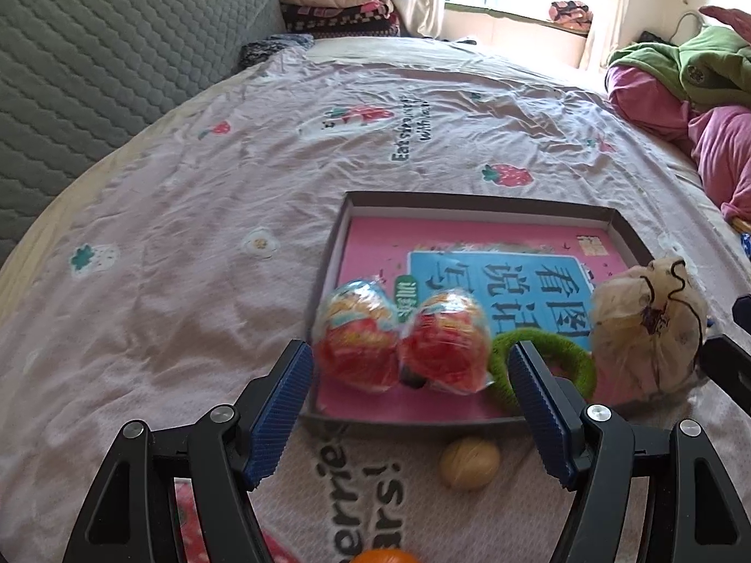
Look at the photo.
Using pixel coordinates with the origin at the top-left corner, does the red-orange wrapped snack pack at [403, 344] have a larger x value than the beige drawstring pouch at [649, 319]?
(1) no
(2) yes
1
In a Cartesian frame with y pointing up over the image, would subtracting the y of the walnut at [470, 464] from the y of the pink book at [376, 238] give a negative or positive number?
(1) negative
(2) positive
2
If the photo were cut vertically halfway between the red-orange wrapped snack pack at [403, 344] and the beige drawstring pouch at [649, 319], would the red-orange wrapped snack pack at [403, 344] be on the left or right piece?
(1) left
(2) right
1
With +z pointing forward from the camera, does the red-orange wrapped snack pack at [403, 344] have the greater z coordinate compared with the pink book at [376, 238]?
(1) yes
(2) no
2
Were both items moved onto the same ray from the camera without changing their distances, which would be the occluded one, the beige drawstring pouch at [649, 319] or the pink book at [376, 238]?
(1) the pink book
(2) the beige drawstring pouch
1
